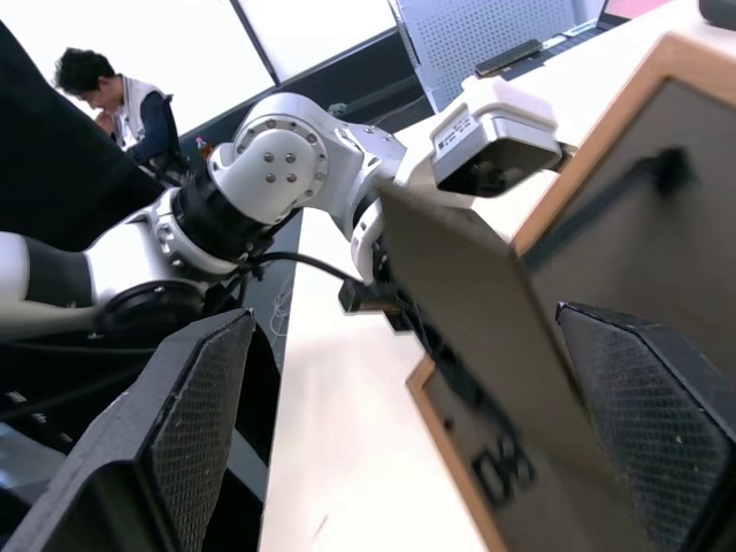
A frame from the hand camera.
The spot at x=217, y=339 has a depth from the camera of 8 cm.
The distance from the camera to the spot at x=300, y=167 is 26 cm.
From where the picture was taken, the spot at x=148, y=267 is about 28 cm away.
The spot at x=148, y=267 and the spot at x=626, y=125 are 26 cm apart.
